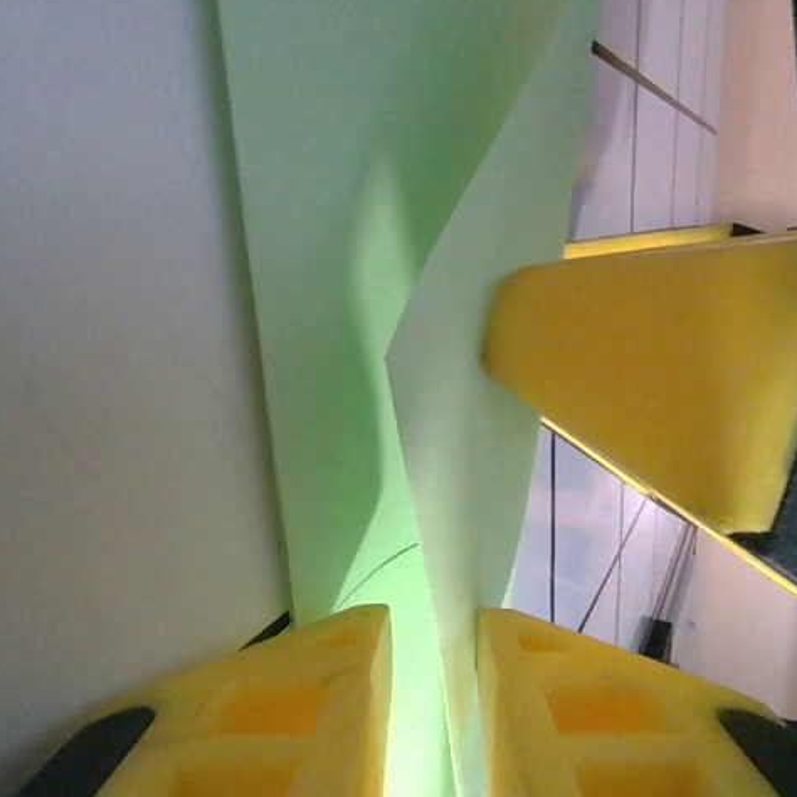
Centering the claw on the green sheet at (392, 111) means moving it 0.006 meters to the left and 0.066 meters up.
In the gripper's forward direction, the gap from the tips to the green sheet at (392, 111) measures 0.047 meters.
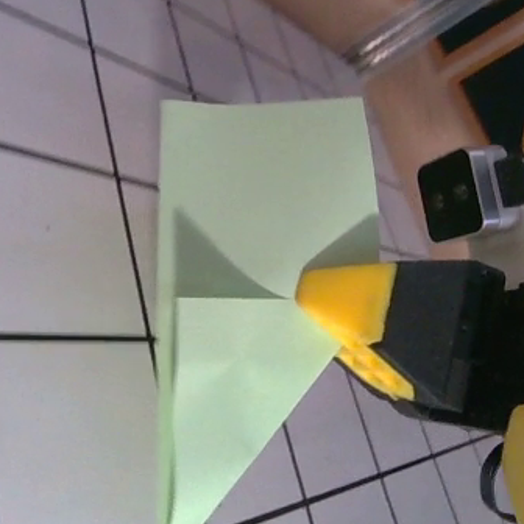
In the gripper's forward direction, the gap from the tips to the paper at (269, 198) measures 0.174 meters.
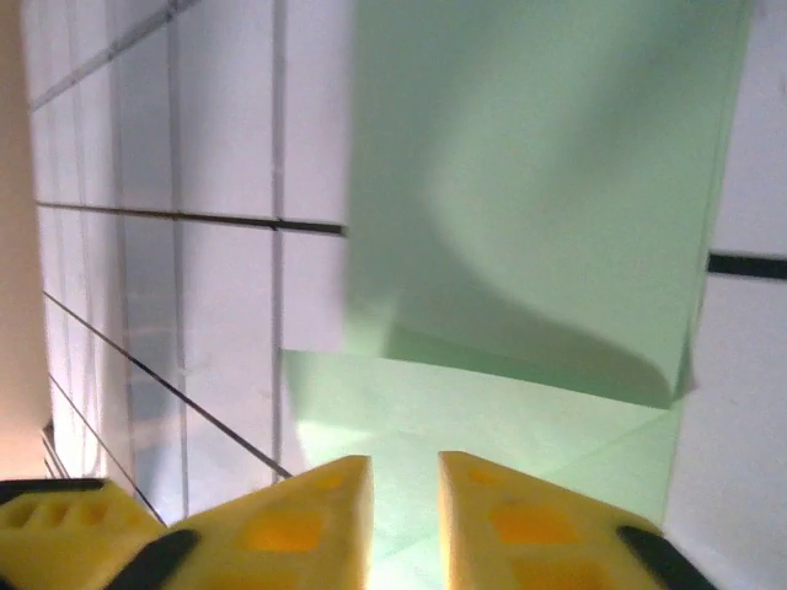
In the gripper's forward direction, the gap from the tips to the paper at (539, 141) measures 0.043 meters.
